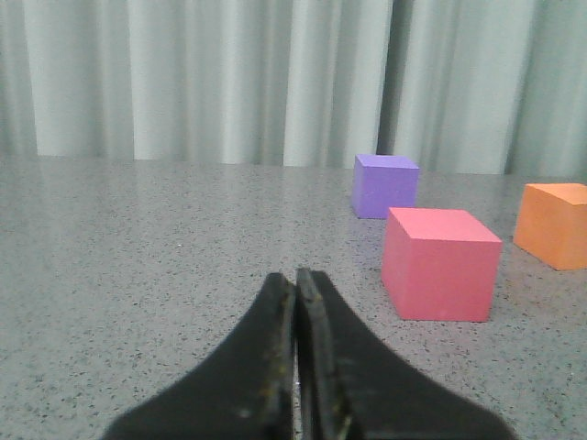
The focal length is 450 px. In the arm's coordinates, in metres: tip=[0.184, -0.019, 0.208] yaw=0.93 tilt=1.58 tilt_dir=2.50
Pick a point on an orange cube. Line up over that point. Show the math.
Orange cube: pixel (551, 229)
Where the gripper would land: below the image
Error right in the image ≈ 0.236 m
Error up in the image ≈ 0.269 m
Image right, in the arm's axes = (cos(yaw), sin(yaw)) = (cos(0.93), sin(0.93)) = (0.598, 0.802)
Image up, in the arm's axes = (-sin(yaw), cos(yaw)) = (-0.802, 0.598)
Move = error right * image right + error up * image up = 0.236 * (0.598, 0.802) + 0.269 * (-0.802, 0.598) = (-0.075, 0.350) m
Goal = tip + move = (0.184, -0.019) + (-0.075, 0.350) = (0.109, 0.331) m
Length of the move = sqrt((-0.075)^2 + 0.350^2) = 0.358 m
Lined up already (within 0.02 m)? 0.358 >= 0.02, so no
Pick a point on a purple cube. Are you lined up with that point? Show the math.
Purple cube: pixel (386, 179)
Where the gripper would land: below the image
Error right in the image ≈ 0.108 m
Error up in the image ≈ 0.359 m
Image right, in the arm's axes = (cos(yaw), sin(yaw)) = (cos(0.93), sin(0.93)) = (0.598, 0.802)
Image up, in the arm's axes = (-sin(yaw), cos(yaw)) = (-0.802, 0.598)
Move = error right * image right + error up * image up = 0.108 * (0.598, 0.802) + 0.359 * (-0.802, 0.598) = (-0.223, 0.301) m
Goal = tip + move = (0.184, -0.019) + (-0.223, 0.301) = (-0.039, 0.282) m
Length of the move = sqrt((-0.223)^2 + 0.301^2) = 0.375 m
Lined up (within 0.02 m)? 0.375 >= 0.02, so no
